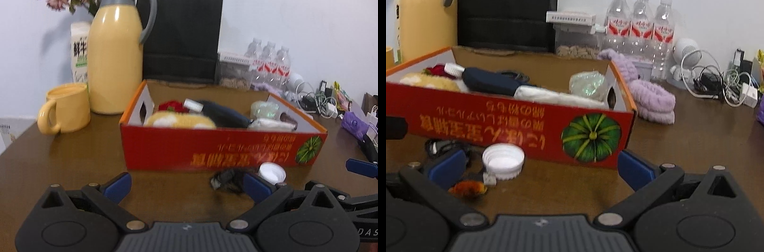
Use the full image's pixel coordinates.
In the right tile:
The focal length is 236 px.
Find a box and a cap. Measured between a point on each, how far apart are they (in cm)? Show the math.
Box: pixel (504, 123), depth ≈ 23.5 cm
Cap: pixel (503, 161), depth ≈ 21.8 cm
Difference across the image ≈ 3.6 cm
Depth difference = 23.5 - 21.8 = 1.7 cm
Total distance = √(difference across the image² + depth difference²) = √(3.6² + 1.7²) = 4.0 cm
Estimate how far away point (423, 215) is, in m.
0.052
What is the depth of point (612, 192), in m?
0.205
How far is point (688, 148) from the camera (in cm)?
27.8
